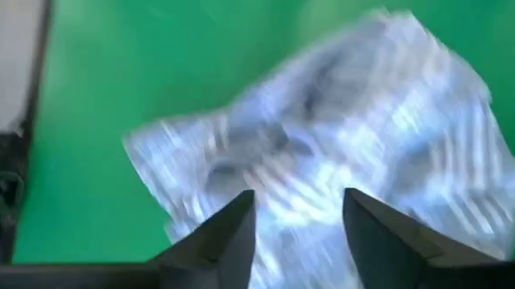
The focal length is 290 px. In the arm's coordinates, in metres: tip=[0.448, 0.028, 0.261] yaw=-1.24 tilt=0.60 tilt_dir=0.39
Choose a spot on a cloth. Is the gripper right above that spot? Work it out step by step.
Cloth: at (366, 118)
Where the gripper would land: (289, 223)
Offset right in the image ≈ 0.081 m
Offset up in the image ≈ 0.106 m
Image right, in the arm's axes = (cos(yaw), sin(yaw)) = (cos(-1.24), sin(-1.24)) = (0.325, -0.946)
Image up, in the arm's axes = (-sin(yaw), cos(yaw)) = (0.946, 0.325)
Move = offset right × image right + offset up × image up = 0.081 × (0.325, -0.946) + 0.106 × (0.946, 0.325) = (0.127, -0.042) m
New position = tip + move = (0.448, 0.028) + (0.127, -0.042) = (0.575, -0.014) m
Length of the move = √(0.127² + (-0.042)²) = 0.134 m
Lined up (within 0.02 m)? 0.134 ≥ 0.02, so no
